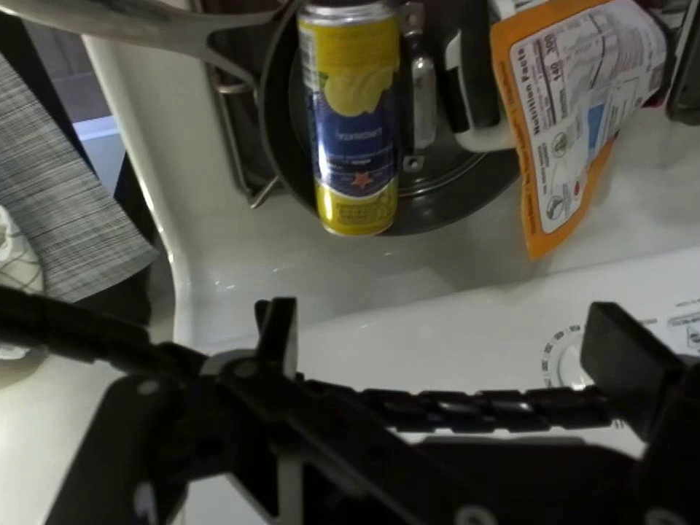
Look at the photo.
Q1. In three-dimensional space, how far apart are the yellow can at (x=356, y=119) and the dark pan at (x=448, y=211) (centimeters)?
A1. ~13.6 centimeters.

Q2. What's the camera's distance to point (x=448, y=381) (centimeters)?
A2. ~36.8 centimeters.

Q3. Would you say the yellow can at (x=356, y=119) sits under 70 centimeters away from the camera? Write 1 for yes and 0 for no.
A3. 1

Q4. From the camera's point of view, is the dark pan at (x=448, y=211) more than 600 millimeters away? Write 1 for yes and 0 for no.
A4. 0

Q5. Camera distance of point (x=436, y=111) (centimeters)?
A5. ~37.0 centimeters.

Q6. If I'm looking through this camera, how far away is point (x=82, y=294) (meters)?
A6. ~0.679 meters.

